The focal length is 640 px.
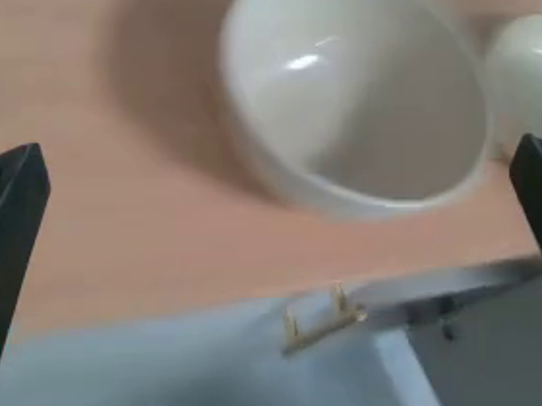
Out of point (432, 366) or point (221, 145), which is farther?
point (432, 366)

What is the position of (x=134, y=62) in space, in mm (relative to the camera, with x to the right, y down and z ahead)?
(-74, -76, 340)

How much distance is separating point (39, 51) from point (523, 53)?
1.036 feet

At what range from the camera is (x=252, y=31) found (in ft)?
1.073

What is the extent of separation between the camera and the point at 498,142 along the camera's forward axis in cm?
40.3

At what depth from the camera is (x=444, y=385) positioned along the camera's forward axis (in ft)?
3.372

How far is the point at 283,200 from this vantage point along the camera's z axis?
34.3 centimetres

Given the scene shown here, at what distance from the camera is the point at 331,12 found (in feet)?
1.150

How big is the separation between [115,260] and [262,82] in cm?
12.9

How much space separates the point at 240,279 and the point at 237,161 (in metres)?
0.065

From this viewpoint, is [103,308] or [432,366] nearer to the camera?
[103,308]

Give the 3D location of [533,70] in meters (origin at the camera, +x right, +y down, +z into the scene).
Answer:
(0.179, -0.091, 0.441)

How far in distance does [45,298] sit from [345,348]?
0.888 m

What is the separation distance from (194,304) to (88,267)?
54mm

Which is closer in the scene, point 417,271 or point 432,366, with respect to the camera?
point 417,271

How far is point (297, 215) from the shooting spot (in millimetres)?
344

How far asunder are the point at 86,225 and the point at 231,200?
7.6 centimetres

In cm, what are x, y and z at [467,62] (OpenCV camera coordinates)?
(10.2, -7.3, 33.5)

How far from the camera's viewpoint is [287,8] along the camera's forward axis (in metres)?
0.338

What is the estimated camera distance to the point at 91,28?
0.337m

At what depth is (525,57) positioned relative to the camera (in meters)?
0.440
